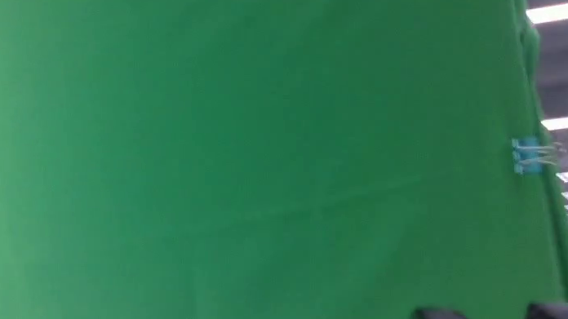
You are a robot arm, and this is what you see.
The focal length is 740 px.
Can you measure the point at (388, 112) to the point at (428, 60), in centimetres?
Just about 3cm.
What's the distance from my viewpoint to the point at (376, 103), in centimetres?
Maybe 40cm.
Quick check: how far is the point at (376, 103) from the point at (478, 311), in centimetres?
It's about 12cm.
How far is the point at (226, 11) from the point at (423, 143), in centimetres?
About 14cm, straight-line.
From this vantage point, how far off is the point at (423, 143), in centimetres?
Looks like 40cm.
